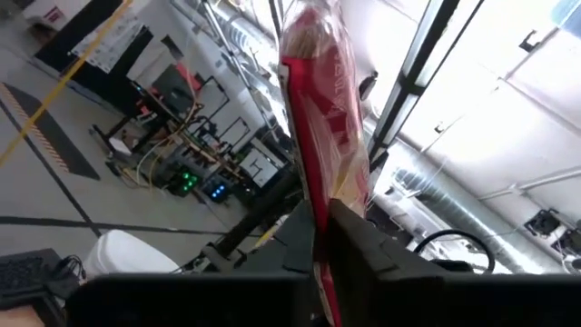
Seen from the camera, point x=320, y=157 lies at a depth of 0.09m.
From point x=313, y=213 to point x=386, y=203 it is 4.48m.
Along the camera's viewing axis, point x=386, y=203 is 4.33m out.
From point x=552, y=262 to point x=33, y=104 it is 5.97m.
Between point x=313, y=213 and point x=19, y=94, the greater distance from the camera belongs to point x=19, y=94.
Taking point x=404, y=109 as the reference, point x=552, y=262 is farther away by 0.87m.
